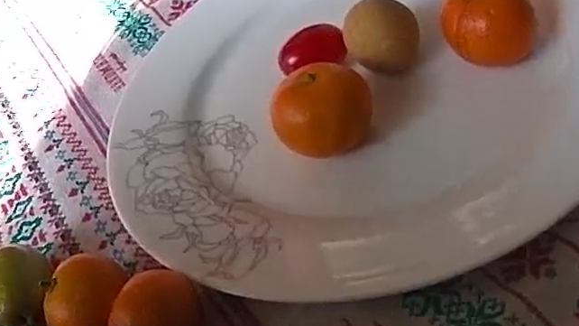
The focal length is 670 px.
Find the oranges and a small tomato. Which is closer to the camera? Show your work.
Oranges: at (154, 316), depth ≈ 18.1 cm
Small tomato: at (310, 45), depth ≈ 23.4 cm
Depths: 18.1 < 23.4
Closer: oranges
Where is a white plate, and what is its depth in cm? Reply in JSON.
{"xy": [540, 184], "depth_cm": 16.5}
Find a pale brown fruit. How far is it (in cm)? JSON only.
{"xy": [381, 32], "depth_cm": 21.5}
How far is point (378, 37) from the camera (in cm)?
21.6
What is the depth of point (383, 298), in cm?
17.8
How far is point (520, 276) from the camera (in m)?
0.161
